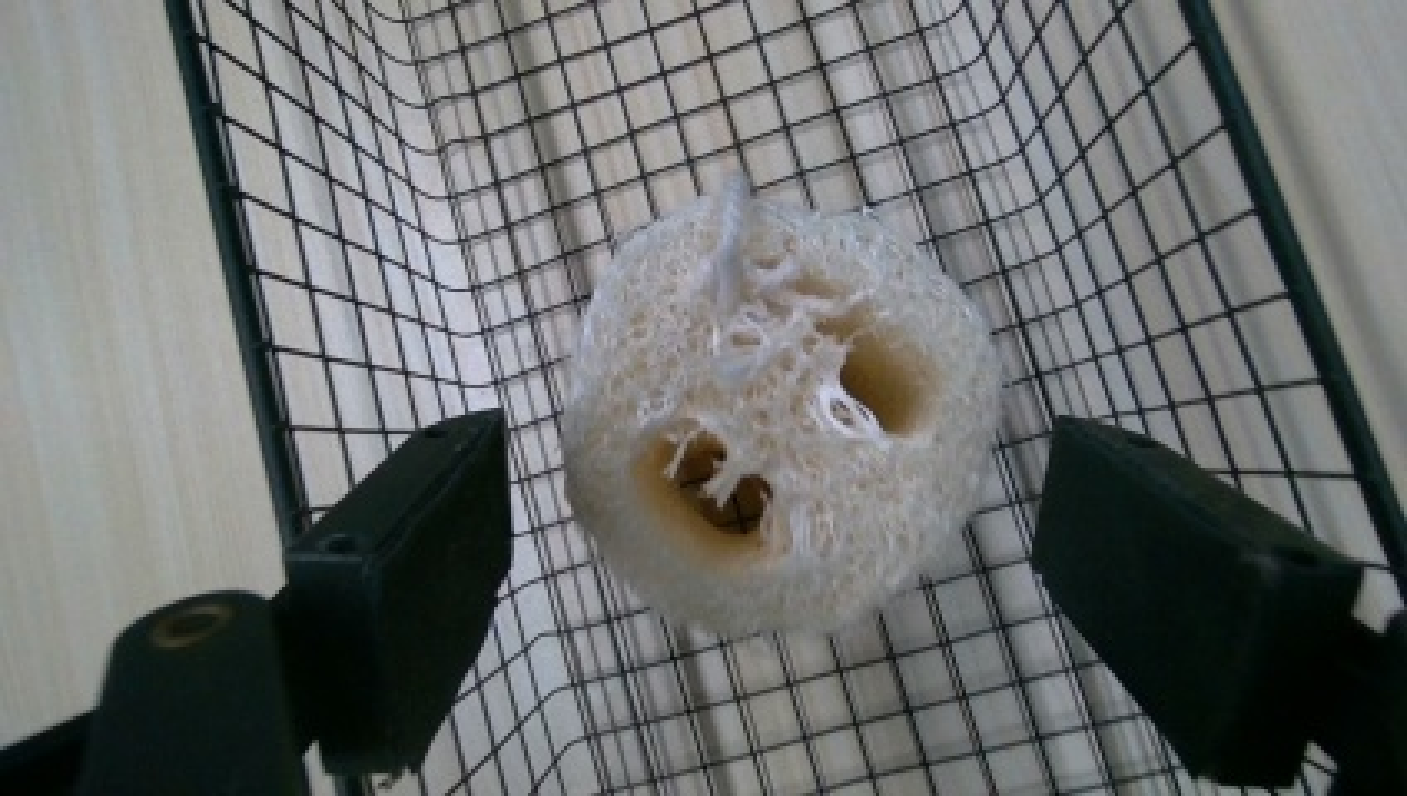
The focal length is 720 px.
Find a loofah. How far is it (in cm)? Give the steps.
Pixel: (778, 422)
Edge pixels: (714, 631), (837, 218)
Size in pixels = sqrt((837 - 714)**2 + (631 - 218)**2) = 431 px
True size ~ 5.8 cm
Distance from the camera = focal length * true size / size in pixels = 720 * 5.8 / 431 = 9.7 cm
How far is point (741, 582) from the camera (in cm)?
9.9
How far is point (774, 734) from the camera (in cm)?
17.3
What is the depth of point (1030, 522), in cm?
16.9
